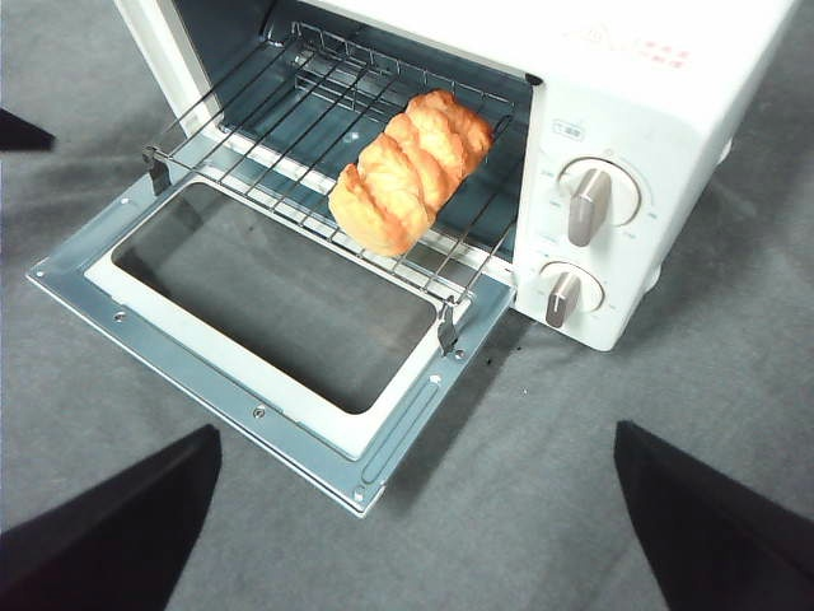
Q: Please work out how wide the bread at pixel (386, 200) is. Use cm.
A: roughly 5.2 centimetres
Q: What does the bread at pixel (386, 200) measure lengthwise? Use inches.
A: roughly 3.9 inches
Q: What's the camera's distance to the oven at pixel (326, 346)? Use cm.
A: roughly 40.0 centimetres
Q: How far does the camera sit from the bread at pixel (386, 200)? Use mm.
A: roughly 311 millimetres
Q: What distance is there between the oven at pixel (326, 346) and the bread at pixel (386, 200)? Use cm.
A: roughly 13.3 centimetres
